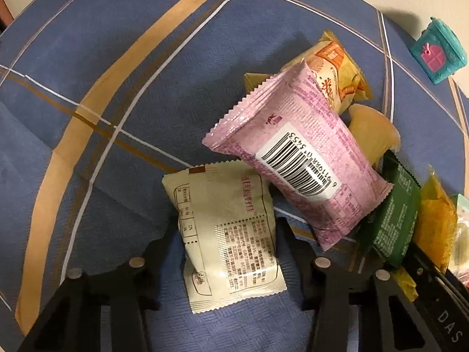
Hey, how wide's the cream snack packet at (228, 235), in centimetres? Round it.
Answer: 5
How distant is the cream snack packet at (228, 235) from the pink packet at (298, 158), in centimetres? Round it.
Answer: 5
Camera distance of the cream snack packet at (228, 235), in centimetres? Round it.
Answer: 10
